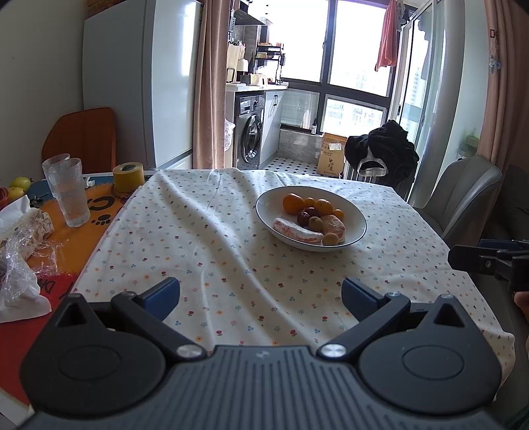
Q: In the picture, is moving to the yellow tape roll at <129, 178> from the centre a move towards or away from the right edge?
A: Away from.
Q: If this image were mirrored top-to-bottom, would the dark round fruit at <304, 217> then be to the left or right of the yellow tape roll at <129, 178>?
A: Right.
